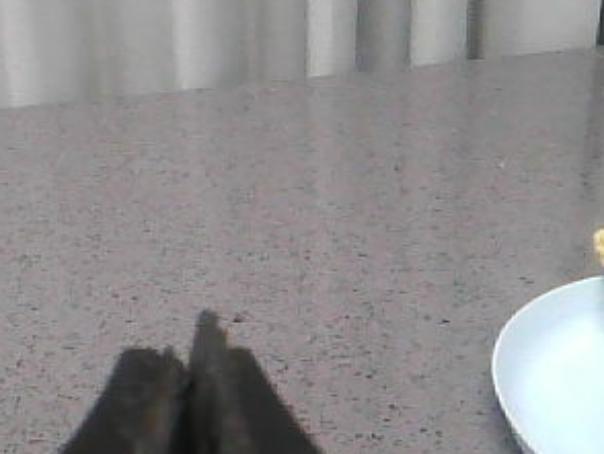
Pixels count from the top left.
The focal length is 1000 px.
Where along the depth axis is the point at x=218, y=350, counting from the camera?
(a) 8.9 in
(b) 16.8 in
(c) 4.7 in
Answer: (c) 4.7 in
What is the distance between the camera and the point at x=413, y=418?
(a) 26.1 in
(b) 16.9 in
Answer: (b) 16.9 in
closer one? the point at x=60, y=229 / the point at x=130, y=413
(a) the point at x=130, y=413
(b) the point at x=60, y=229
Answer: (a) the point at x=130, y=413
what is distance of the point at x=323, y=286 to the camera
(a) 29.6 in
(b) 14.3 in
(c) 20.6 in
(d) 9.9 in
Answer: (c) 20.6 in
